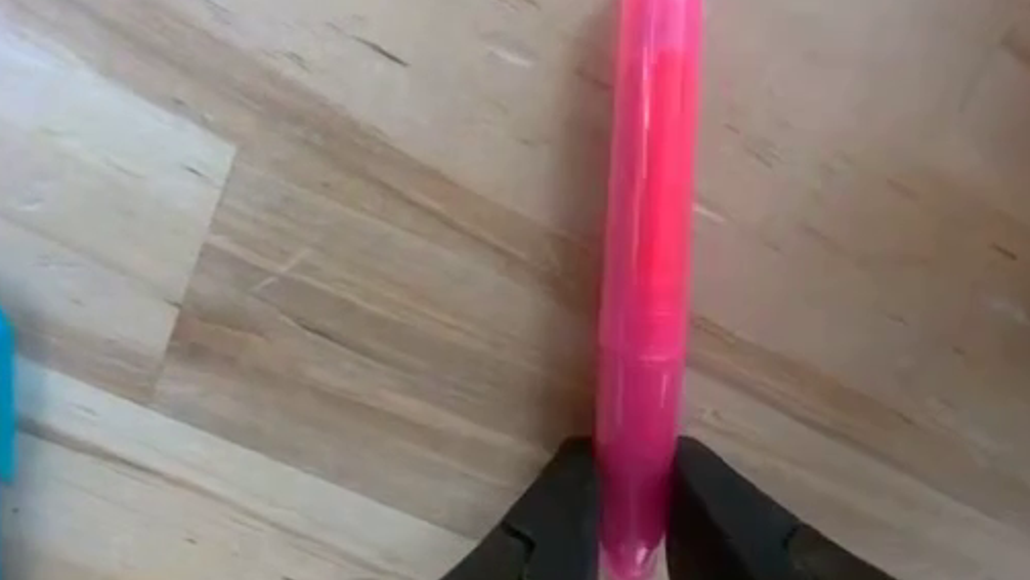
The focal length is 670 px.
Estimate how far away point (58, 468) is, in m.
0.101
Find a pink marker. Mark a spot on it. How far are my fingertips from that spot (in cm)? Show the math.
Where the fingertips would meet: at (634, 465), depth ~ 10.9 cm
Pink marker: at (648, 230), depth ~ 8.5 cm
Ahead = object depth - fingertip depth = 8.5 - 10.9 = -2.4 cm
Right of the fingertips ~ -0.1 cm
Down from the fingertips ~ -3.4 cm
Distance = sqrt(ahead**2 + right**2 + down**2) = sqrt((-2.4)**2 + (-0.1)**2 + (-3.4)**2) = 4.2 cm
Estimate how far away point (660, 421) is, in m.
0.091
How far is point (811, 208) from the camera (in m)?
0.094
